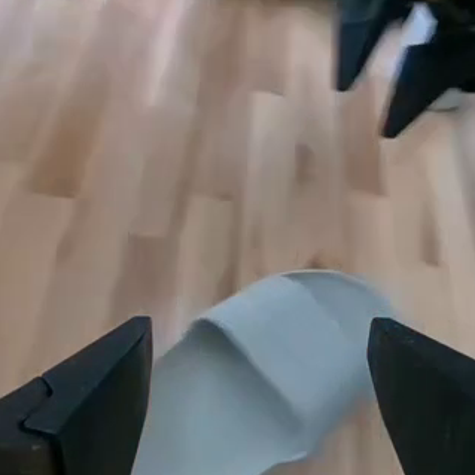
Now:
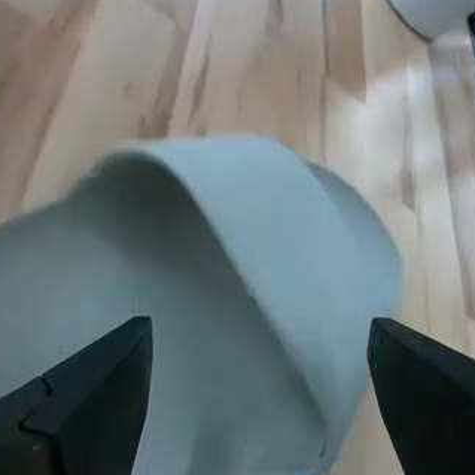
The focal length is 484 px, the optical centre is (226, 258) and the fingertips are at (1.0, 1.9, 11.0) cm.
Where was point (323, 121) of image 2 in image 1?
[347, 224]
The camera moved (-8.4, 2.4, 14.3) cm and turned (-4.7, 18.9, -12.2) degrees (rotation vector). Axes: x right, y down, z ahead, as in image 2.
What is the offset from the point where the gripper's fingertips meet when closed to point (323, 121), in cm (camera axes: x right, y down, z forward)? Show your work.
In image 1: (347, 224)
Lens distortion: small
Corrected for the turn = (347, 224) rotated by (4.7, -18.9, 12.2) degrees = (195, 194)
Parallax in x = 195 - 323 = -128 px
Pixels from centre = 195 - 226 = -31 px
Depth = (focal length · move right - pixels from centre · move ahead) / parallax = (484 · (-8.4) - (-31) · 14.3) / (-128) = (-4065.6 - (-443.3)) / (-128) = -3622.3 / (-128) = 28.3 cm
Right of the camera = (x - centre x) · depth / focal length = (323 - 226) · 28.3 / 484 = 5.7 cm
Down from the camera = (y - centre y) · depth / focal length = (121 - 258) · 28.3 / 484 = -8.0 cm
Offset = (right, down, depth) - fingertips = (5.7, -8.0, 28.3) - (1.0, 1.9, 11.0) = (4.7, -9.9, 17.3) cm
Between the fingers? no
